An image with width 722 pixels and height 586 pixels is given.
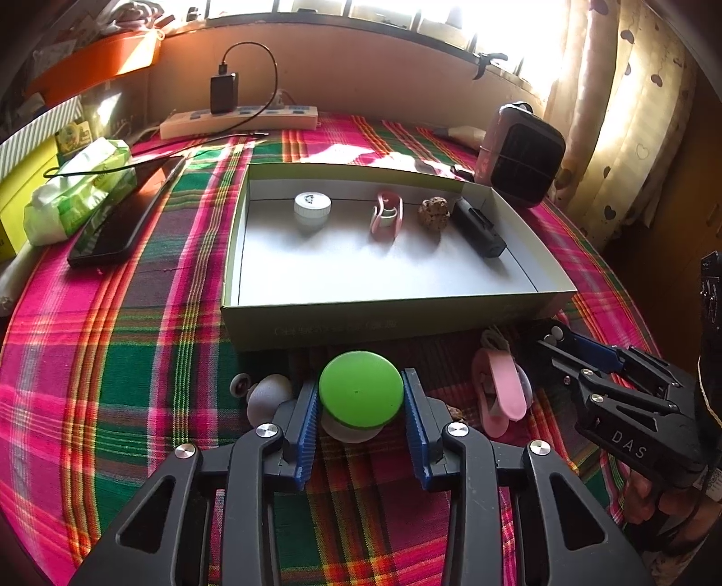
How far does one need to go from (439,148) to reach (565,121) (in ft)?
1.028

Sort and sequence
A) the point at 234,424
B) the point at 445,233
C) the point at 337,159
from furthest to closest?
the point at 337,159 → the point at 445,233 → the point at 234,424

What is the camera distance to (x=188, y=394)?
0.113m

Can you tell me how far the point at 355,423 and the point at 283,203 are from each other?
0.187 m

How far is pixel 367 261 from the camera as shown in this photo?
19.0cm

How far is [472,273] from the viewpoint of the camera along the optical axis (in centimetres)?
20.8

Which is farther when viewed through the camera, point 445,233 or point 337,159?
point 337,159

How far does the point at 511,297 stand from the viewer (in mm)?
148

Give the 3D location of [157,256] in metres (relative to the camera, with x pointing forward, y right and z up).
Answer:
(0.158, -0.145, 0.036)

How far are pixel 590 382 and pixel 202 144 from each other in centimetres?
45.9

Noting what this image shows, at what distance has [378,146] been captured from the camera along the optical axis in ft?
1.172

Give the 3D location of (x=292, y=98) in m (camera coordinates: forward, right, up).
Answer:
(0.425, -0.136, 0.413)

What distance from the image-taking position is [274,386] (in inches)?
4.12

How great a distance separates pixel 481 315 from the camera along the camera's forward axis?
0.156 meters

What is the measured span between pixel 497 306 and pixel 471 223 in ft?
0.346

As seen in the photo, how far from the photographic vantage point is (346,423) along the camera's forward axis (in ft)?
0.309

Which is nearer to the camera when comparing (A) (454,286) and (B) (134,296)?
(B) (134,296)

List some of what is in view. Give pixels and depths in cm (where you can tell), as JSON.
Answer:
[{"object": "power strip", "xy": [238, 121], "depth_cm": 31.5}, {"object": "phone", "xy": [122, 215]}, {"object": "open box", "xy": [397, 320], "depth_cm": 13.6}, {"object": "small white knob", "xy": [268, 393], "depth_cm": 10.2}, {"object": "green-lidded white jar", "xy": [361, 389], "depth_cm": 10.3}, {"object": "wipes pack", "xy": [77, 189]}]
